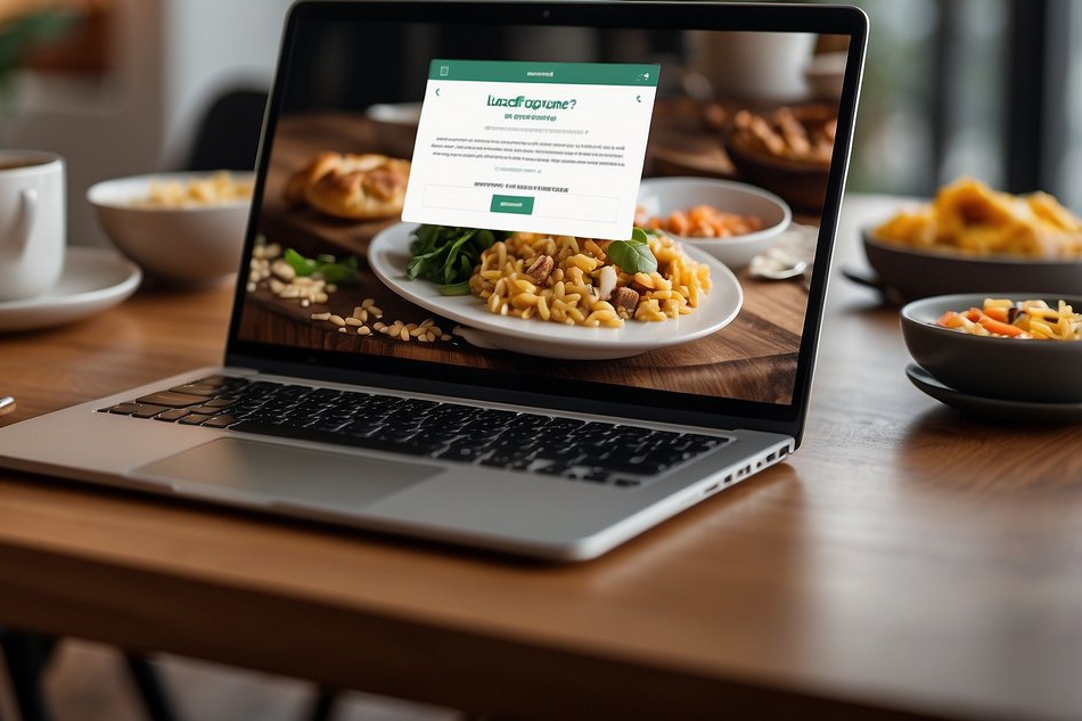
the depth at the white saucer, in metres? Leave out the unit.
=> 1.17
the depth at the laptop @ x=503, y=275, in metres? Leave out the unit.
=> 1.00
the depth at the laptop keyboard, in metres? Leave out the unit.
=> 0.93
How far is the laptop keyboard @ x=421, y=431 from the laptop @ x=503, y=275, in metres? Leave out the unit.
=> 0.10
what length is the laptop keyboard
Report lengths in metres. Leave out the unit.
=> 0.27
